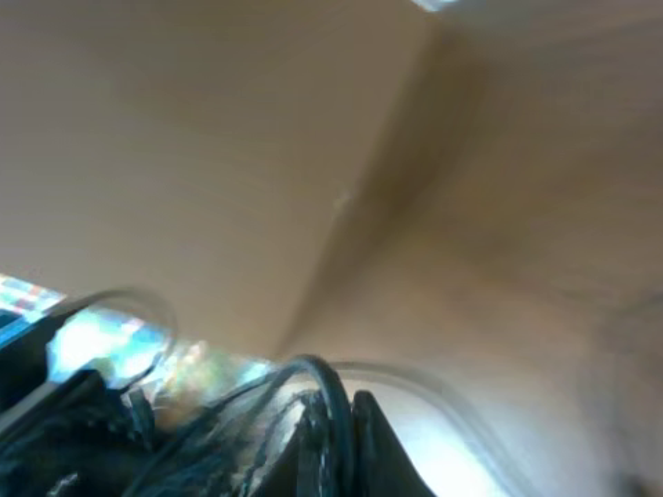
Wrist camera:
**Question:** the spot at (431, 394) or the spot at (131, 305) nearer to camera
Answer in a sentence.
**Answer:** It looks like the spot at (431, 394) is nearer.

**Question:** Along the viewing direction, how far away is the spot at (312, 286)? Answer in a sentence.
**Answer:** The camera is 89.1 centimetres from the spot at (312, 286).

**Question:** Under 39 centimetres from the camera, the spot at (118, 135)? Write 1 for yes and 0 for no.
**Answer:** 0

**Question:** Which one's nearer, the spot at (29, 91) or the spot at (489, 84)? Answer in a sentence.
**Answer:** The closer one is the spot at (489, 84).

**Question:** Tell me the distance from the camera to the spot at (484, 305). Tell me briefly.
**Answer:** 43.8 centimetres or so.

